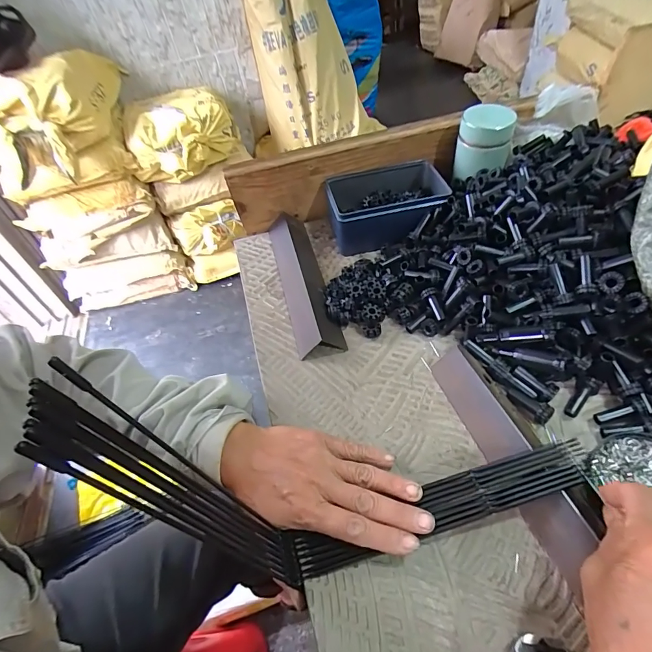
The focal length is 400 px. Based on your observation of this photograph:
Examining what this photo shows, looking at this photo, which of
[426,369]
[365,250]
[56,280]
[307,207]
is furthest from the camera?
[56,280]

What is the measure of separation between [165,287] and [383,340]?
165.8 centimetres

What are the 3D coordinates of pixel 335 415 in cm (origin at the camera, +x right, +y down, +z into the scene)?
(0.8, 8.2, 36.4)

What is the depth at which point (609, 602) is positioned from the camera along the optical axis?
0.19 metres

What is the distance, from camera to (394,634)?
0.829 ft

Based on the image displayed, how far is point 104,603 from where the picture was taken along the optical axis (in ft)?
1.48

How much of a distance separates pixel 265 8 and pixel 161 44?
679mm

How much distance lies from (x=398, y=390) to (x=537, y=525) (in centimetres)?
14.8

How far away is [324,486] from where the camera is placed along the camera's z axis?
0.30 meters

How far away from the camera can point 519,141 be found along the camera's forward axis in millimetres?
539

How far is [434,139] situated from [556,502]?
0.46 m

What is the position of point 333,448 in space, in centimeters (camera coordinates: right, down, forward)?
(0.6, 10.0, 32.2)

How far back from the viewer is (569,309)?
1.170ft

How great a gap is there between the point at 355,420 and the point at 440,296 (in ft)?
0.53

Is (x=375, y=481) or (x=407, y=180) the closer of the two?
(x=375, y=481)

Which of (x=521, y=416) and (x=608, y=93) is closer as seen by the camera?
(x=521, y=416)

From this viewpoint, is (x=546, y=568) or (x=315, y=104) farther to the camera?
(x=315, y=104)

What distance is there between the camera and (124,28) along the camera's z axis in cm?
180.5

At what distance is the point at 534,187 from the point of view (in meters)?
0.43

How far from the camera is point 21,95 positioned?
1300 millimetres

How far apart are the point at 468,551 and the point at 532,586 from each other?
0.141 feet

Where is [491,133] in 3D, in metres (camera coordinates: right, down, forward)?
(0.204, -0.237, 0.489)

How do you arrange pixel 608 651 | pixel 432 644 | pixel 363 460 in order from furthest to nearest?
pixel 363 460 → pixel 432 644 → pixel 608 651
